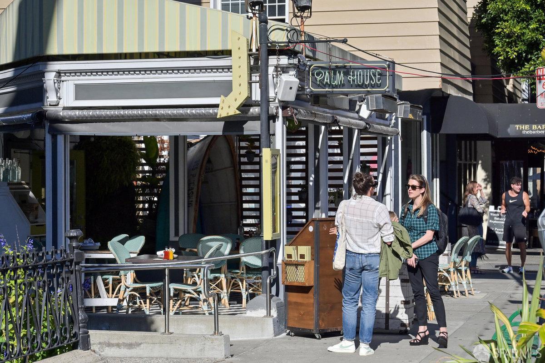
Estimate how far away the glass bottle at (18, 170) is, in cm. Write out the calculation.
Endpoints: (18, 159), (19, 181)
Physical size ≈ 35.6 cm
Size in pixels = √((19 - 18)² + (181 - 159)²) = 22 px
Focal length ≈ 780 px
Depth = focal length × physical size / size in pixels = 780 × 35.6 / 22 = 1262.2 cm
